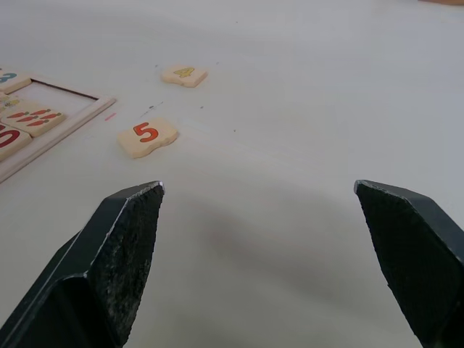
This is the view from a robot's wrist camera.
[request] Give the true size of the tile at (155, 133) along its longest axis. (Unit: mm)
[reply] Roughly 37 mm.
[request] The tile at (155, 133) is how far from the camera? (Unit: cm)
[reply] Roughly 19.3 cm.
